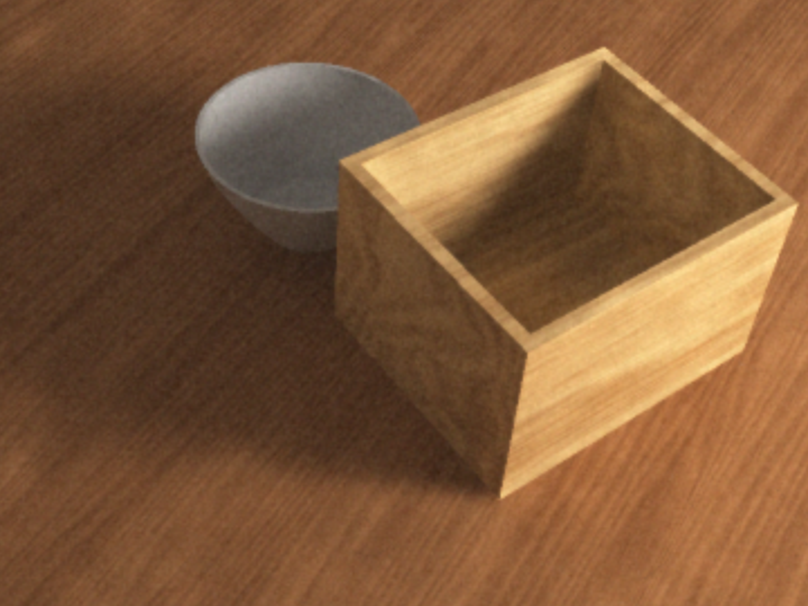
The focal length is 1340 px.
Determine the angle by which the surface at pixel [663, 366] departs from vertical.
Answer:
0°
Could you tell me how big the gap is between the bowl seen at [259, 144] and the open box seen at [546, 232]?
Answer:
0.5 cm
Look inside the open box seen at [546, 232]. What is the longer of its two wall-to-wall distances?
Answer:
10.8 cm
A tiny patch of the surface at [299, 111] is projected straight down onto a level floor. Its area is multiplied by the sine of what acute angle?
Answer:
27°
